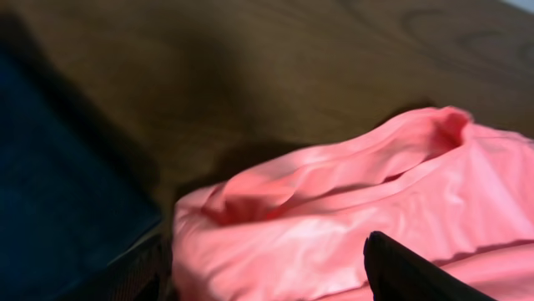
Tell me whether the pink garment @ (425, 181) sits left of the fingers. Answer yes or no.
no

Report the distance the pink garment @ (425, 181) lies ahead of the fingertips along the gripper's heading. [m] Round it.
0.19

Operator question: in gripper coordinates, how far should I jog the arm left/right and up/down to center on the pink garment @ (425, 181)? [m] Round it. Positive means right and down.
[0.18, 0.10]

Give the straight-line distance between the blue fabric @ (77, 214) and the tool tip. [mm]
119

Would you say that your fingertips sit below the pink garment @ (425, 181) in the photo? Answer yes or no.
yes

